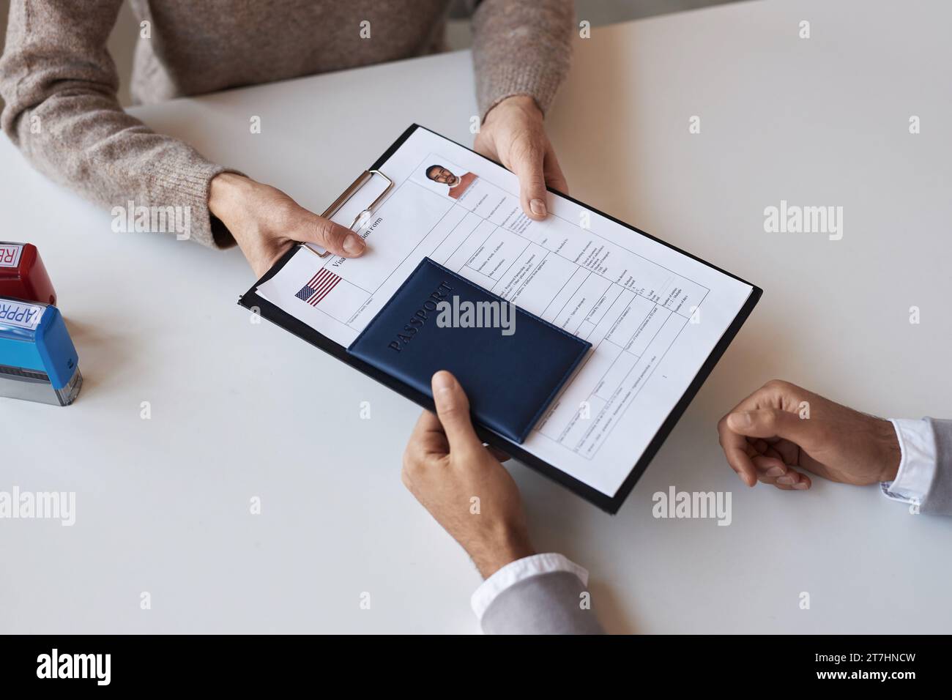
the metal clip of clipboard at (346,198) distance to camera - 85.7cm
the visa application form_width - 17.9cm
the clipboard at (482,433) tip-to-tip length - 28.9cm
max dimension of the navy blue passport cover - 13.3cm
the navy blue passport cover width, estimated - 8.1cm
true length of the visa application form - 27.8cm
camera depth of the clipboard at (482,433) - 75.9cm
